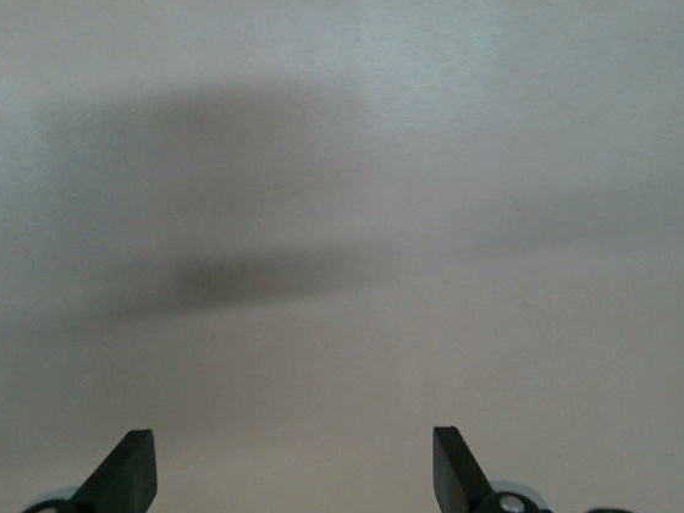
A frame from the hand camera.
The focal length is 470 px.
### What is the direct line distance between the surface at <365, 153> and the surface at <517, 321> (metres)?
About 0.168 metres.

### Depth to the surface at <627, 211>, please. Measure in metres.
Looks like 0.330 metres.

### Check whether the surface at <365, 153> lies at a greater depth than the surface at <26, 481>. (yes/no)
no

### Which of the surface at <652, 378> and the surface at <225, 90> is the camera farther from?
The surface at <652, 378> sits farther back.

